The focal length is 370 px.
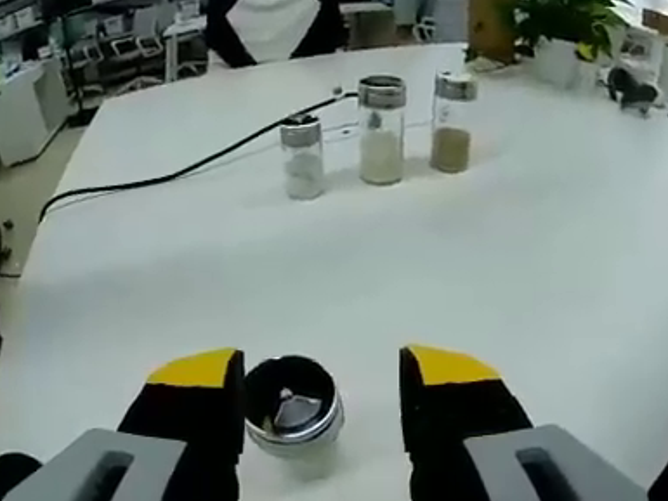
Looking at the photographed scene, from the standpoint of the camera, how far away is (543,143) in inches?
20.20

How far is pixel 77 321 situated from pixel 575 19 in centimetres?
111.9

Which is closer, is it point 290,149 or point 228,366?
point 228,366

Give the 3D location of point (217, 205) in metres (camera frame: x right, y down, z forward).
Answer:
(-0.138, -0.051, 0.416)

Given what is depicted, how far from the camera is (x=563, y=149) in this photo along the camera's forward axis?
0.49 meters

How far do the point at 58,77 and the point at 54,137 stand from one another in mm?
685

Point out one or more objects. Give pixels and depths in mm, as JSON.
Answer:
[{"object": "white tabletop", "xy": [575, 281], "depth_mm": 293}, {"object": "metal cap", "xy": [290, 411], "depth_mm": 143}]

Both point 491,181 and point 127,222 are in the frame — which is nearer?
point 127,222

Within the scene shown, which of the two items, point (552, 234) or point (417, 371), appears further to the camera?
point (552, 234)

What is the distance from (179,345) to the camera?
0.27m

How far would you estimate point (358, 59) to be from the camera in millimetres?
965

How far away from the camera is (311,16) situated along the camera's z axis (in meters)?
1.00

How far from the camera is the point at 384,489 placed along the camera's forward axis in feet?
0.61

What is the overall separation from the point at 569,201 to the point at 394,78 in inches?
10.57

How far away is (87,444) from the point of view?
0.06 metres

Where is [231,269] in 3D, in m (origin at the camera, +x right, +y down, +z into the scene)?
(-0.096, 0.020, 0.335)

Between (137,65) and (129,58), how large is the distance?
0.525 feet

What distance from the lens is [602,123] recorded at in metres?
0.58
